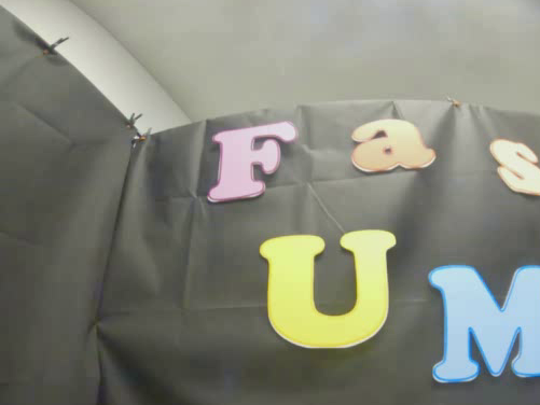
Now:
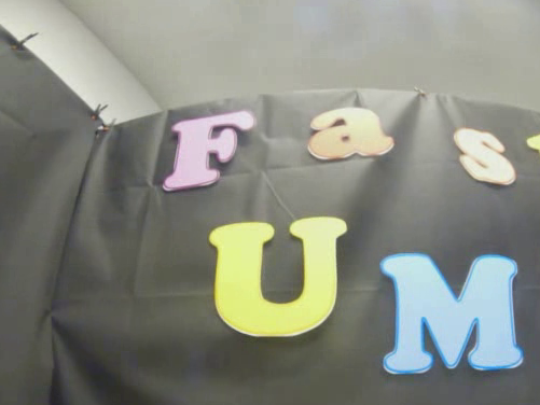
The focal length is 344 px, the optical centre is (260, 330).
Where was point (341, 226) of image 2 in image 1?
[390, 239]
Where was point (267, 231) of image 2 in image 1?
[318, 243]
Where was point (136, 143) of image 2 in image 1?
[175, 153]
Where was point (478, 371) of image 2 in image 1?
[520, 378]
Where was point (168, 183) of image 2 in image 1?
[213, 195]
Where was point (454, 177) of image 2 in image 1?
[493, 188]
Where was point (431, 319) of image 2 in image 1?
[477, 329]
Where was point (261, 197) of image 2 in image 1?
[308, 209]
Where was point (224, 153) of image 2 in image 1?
[268, 165]
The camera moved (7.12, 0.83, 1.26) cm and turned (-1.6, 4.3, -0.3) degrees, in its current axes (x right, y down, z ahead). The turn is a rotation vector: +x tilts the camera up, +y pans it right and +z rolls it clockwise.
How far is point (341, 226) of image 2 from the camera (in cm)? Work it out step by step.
Same point in image 1: (390, 239)
Lens distortion: too large to triangulate
Depth by eye ≈ 83.6 cm
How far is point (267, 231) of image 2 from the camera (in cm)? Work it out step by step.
Same point in image 1: (318, 243)
Lens distortion: too large to triangulate
Depth by eye ≈ 86.9 cm
